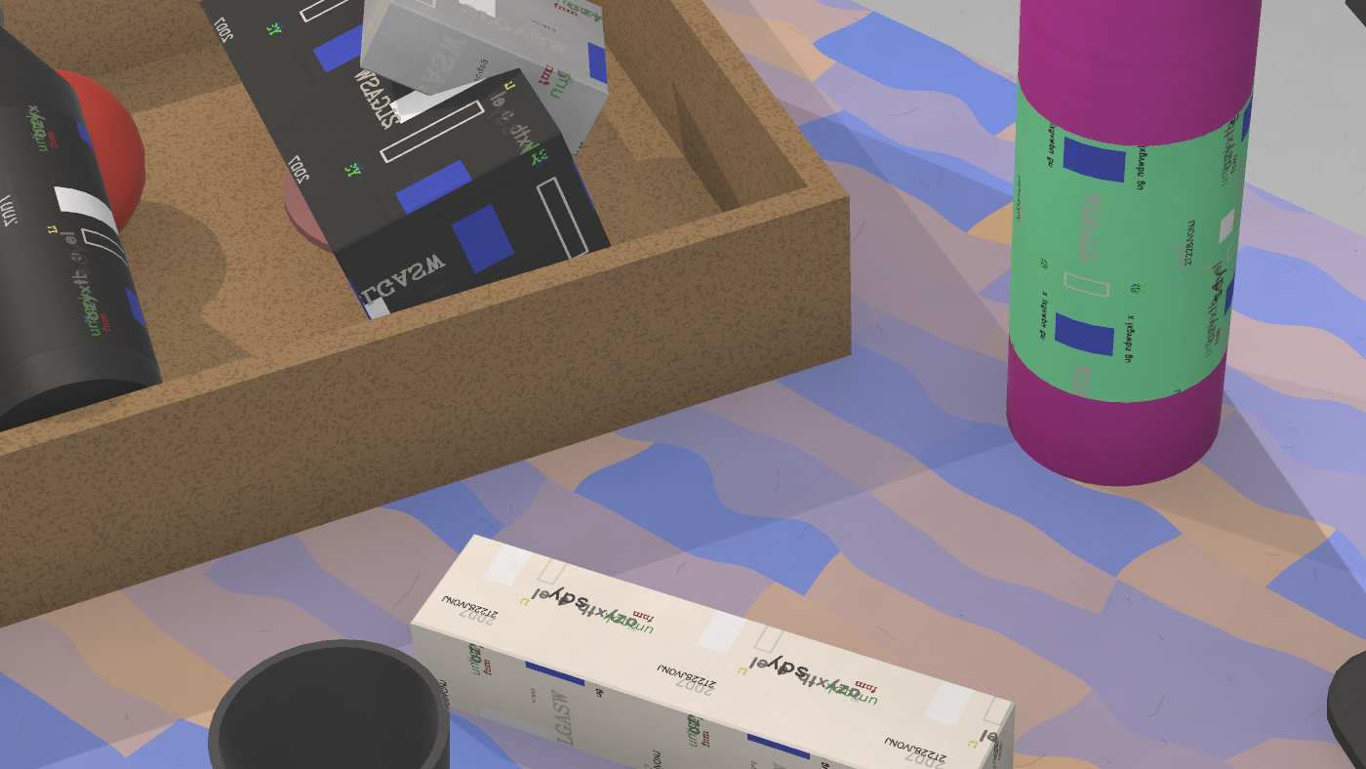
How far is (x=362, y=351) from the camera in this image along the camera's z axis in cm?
102.5

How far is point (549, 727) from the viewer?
3.226 ft

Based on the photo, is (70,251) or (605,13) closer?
(70,251)

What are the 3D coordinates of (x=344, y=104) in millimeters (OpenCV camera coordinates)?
(-125, -103, 1124)

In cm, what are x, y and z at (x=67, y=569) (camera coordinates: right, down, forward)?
(-20.8, 6.3, 103.3)

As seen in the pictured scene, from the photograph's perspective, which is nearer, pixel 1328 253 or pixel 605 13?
pixel 1328 253

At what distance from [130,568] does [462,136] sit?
0.19 meters

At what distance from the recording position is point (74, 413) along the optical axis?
1004 mm

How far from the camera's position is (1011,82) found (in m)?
1.24

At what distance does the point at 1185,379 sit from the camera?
1.03 m

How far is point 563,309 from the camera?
1.05 meters

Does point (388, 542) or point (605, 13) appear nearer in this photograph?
point (388, 542)

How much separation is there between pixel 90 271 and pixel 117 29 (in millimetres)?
250

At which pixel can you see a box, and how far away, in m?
(494,47), 1.104 m

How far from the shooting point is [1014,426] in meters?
1.08

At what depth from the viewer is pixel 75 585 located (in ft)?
3.41

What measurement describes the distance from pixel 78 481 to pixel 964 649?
0.980 feet

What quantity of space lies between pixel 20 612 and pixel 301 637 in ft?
0.32
